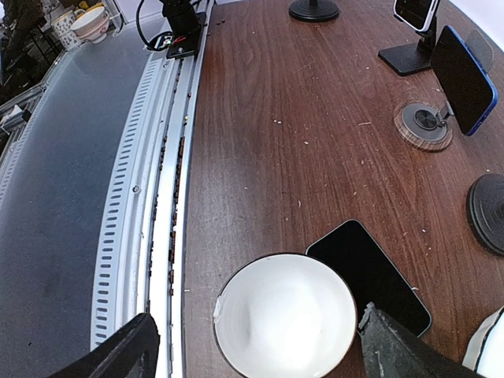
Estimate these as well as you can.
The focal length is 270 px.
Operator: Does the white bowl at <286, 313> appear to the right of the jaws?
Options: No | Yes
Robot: Yes
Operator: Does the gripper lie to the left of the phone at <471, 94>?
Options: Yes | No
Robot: Yes
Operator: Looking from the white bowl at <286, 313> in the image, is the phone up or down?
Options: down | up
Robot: up
